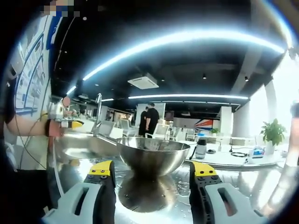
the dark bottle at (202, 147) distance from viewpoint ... 0.54m
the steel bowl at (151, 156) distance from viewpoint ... 0.17m
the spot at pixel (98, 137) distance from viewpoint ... 0.63m
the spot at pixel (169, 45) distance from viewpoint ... 1.82m
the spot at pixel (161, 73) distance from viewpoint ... 3.00m
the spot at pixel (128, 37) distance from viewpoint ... 1.63m
